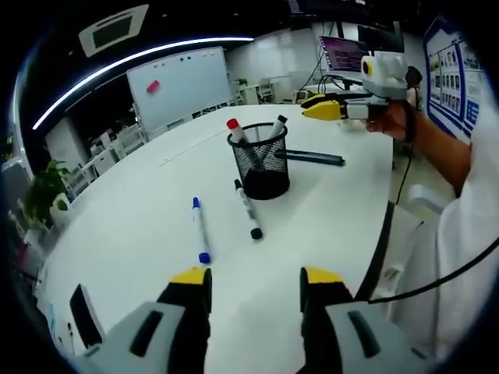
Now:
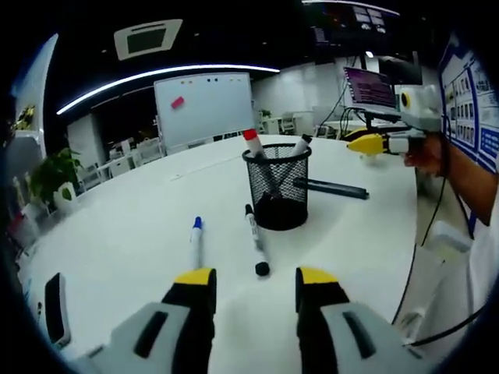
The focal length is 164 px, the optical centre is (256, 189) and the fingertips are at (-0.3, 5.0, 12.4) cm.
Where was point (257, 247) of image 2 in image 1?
[250, 216]
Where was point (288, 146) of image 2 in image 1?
[266, 125]
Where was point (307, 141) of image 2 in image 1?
[283, 121]
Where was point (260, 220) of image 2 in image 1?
[249, 193]
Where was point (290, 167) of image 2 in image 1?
[270, 145]
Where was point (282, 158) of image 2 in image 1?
[262, 141]
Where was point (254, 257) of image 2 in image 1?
[248, 225]
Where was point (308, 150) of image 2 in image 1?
[284, 130]
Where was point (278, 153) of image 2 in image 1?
[258, 133]
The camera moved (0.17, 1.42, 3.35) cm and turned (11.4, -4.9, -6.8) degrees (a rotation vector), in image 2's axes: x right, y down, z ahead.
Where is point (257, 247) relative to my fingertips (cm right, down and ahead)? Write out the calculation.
Same point in image 1: (250, 216)
Lens distortion: small
Corrected for the turn = (250, 216) rotated by (-11.4, 4.9, 6.8) degrees = (259, 251)
Parallax in y = 251 - 247 = 4 px, too small to triangulate
Estimated depth ~ 17.1 cm
Right of the camera ~ 0.1 cm
Down from the camera ~ 6.3 cm
From the fingertips = (right, down, depth) - fingertips = (0.1, 6.3, 17.1) - (-0.3, 5.0, 12.4) = (0.4, 1.3, 4.7) cm
Between the fingers? no
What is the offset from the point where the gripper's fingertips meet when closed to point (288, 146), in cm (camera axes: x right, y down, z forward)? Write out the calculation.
Same point in image 1: (266, 125)
Lens distortion: too large to triangulate
Estimated depth ~ 23.4 cm
Right of the camera ~ 4.7 cm
Down from the camera ~ -6.3 cm
From the fingertips = (right, down, depth) - fingertips = (4.7, -6.3, 23.4) - (-0.3, 5.0, 12.4) = (5.0, -11.3, 11.0) cm
Between the fingers? no
